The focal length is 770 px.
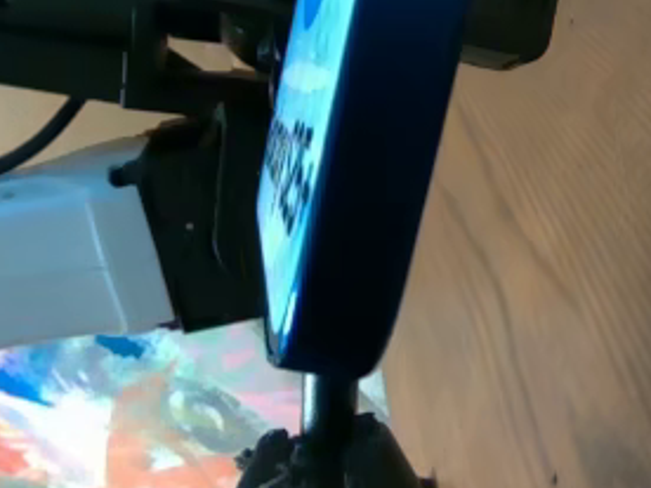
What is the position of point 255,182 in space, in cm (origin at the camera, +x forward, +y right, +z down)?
(22.2, -2.0, -1.8)

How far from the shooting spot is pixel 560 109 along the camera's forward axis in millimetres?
441

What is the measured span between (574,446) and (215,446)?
75.0 centimetres

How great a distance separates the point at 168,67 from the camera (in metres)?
0.231

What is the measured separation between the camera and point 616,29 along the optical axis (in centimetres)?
38.9

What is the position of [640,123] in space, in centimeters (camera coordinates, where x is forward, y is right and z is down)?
(35.0, 14.3, -5.5)

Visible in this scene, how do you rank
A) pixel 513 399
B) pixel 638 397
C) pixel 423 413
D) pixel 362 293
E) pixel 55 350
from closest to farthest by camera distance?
pixel 362 293, pixel 638 397, pixel 513 399, pixel 423 413, pixel 55 350

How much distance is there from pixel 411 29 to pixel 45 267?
203 mm

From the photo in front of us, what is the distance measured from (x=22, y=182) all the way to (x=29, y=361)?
80.4 cm

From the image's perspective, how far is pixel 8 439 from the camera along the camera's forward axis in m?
1.032

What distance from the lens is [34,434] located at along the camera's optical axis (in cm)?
102.9

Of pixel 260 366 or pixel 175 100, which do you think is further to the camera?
pixel 260 366

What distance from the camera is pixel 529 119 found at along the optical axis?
482mm

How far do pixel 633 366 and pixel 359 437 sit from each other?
0.884ft

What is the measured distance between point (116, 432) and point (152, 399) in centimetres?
8.1

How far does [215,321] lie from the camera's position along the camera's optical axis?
0.768ft

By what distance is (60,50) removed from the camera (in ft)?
0.703

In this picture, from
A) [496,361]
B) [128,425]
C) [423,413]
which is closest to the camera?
[496,361]

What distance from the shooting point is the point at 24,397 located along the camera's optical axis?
3.260 feet

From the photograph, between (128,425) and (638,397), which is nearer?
(638,397)

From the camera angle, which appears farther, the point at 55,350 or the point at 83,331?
the point at 55,350

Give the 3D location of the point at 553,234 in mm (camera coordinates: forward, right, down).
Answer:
(423, 124, -5)

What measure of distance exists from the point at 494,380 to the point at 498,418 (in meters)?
0.025
